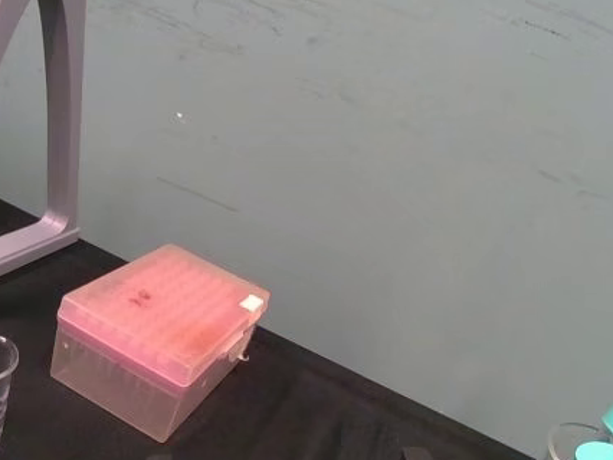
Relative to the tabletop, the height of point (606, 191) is 16 cm.
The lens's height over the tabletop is 23 cm.
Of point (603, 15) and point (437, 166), point (603, 15) is higher.
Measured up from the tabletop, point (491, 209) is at 9 cm.
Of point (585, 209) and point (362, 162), point (585, 209) is higher.
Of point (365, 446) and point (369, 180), point (365, 446) is lower.
